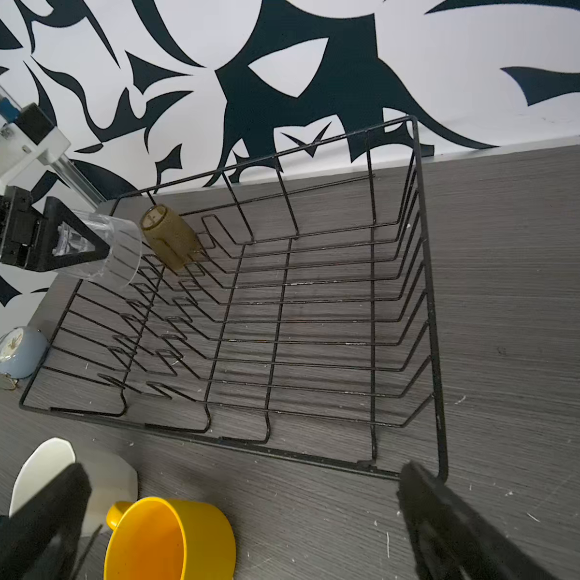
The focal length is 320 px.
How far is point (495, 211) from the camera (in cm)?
38.4
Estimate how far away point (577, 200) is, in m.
0.353
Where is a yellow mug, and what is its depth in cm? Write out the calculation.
Position in the image: (164, 557)
Endpoints: (110, 538), (234, 538)
Size in pixels = 234 - 110 = 124 px
True size ~ 11.3 cm
Depth = focal length * true size / size in pixels = 320 * 11.3 / 124 = 29.2 cm
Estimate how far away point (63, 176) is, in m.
0.801
